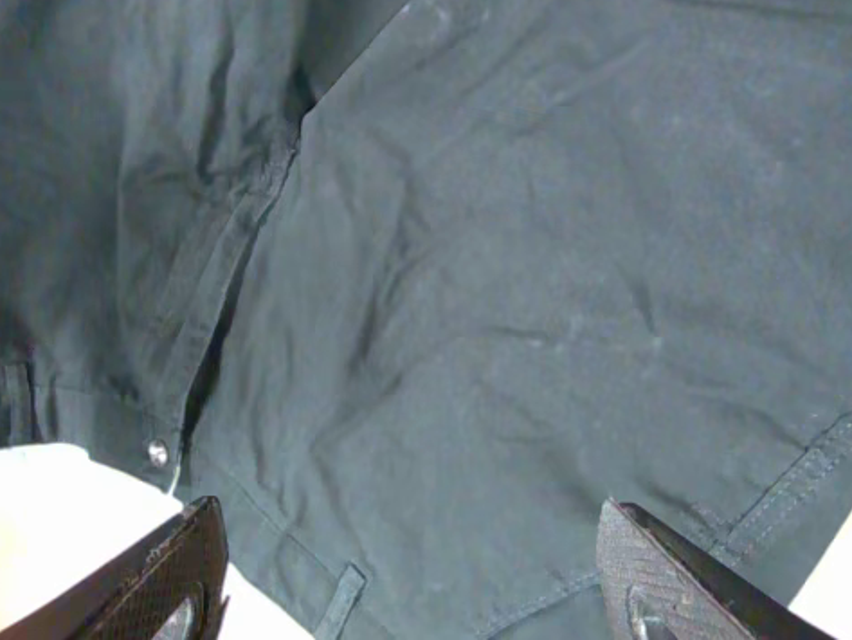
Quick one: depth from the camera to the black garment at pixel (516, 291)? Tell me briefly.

That's 10.1 inches.

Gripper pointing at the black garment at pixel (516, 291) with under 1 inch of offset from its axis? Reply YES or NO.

NO.

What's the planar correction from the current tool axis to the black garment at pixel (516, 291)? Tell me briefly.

Shift 1.5 inches right and 1.0 inches down.

